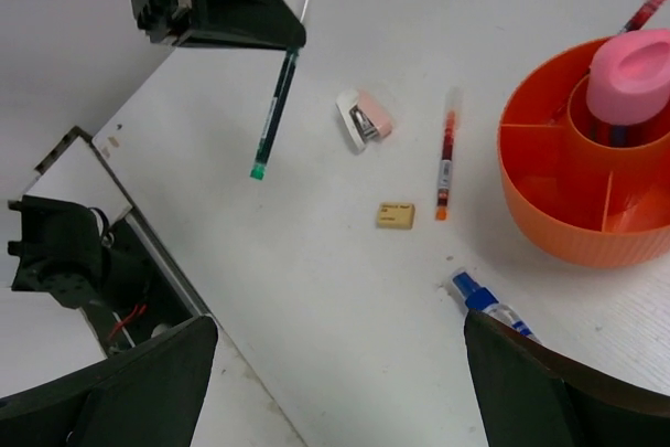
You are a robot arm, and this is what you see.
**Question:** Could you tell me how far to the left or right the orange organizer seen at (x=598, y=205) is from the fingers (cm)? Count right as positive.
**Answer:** 16.9

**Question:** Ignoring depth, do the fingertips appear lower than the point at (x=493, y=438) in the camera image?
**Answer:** no

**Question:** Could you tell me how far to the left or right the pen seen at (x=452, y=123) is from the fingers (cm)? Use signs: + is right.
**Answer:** 10.2

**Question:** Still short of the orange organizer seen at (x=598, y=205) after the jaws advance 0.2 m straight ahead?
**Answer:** no

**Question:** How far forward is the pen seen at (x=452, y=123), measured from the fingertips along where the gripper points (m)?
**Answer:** 0.298

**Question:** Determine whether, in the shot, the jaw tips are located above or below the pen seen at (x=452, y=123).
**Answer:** below

